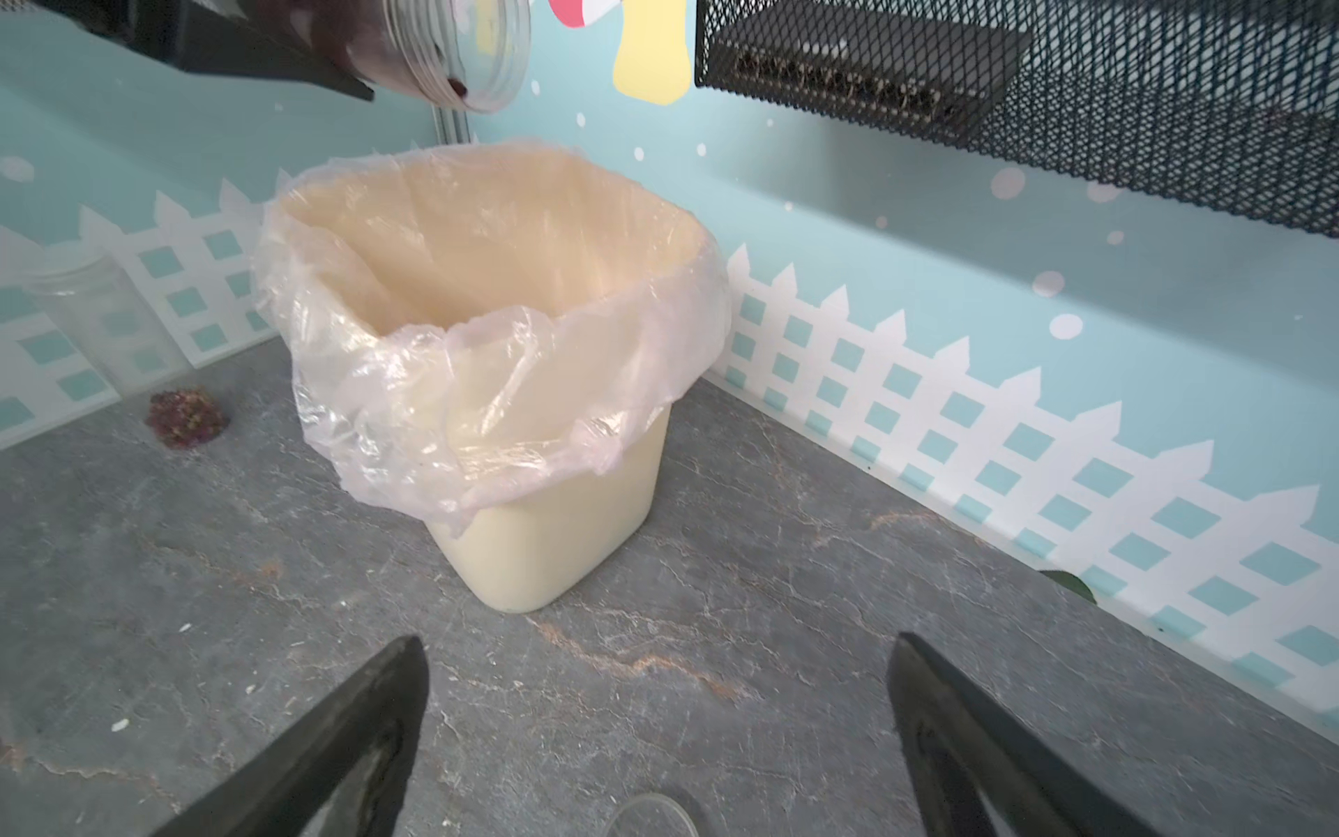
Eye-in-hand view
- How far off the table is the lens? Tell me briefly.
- It's 15.1 inches up.
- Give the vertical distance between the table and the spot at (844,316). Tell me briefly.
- It's 4.8 inches up.
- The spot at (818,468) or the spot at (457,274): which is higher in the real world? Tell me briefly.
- The spot at (457,274) is higher.
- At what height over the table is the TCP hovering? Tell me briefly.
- The tips are 11.1 inches up.
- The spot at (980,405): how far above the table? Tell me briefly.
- It's 3.7 inches up.
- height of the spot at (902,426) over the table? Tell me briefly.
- Its height is 1.3 inches.
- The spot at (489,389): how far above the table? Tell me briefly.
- Its height is 10.2 inches.
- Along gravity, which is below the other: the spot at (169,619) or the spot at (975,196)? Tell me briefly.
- The spot at (169,619) is lower.
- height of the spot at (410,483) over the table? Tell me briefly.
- Its height is 9.3 inches.
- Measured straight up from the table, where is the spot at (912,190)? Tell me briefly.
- Its height is 9.9 inches.
